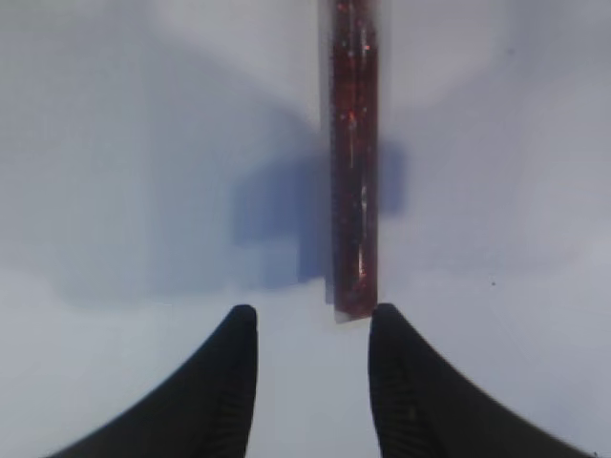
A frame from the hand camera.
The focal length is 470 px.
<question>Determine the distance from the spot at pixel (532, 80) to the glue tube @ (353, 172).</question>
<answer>Roughly 0.064 metres</answer>
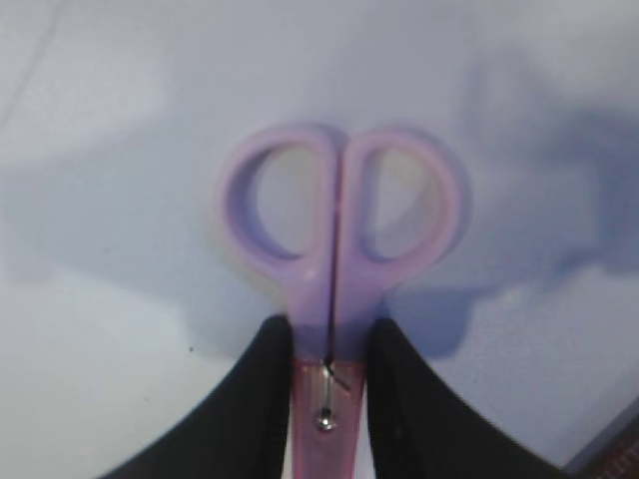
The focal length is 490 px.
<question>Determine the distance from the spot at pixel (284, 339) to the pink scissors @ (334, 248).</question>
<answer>Roughly 0.022 metres</answer>
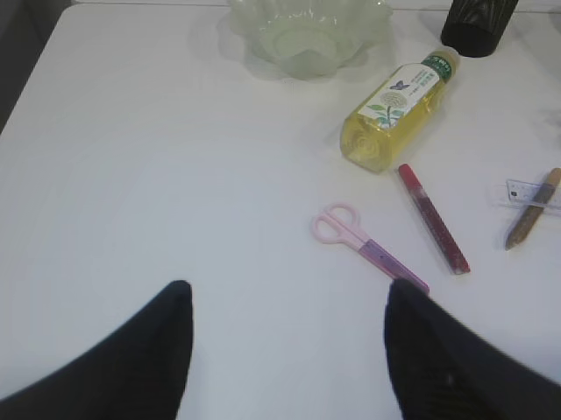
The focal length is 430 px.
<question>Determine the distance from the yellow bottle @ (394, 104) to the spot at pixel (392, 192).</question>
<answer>Roughly 0.091 metres</answer>
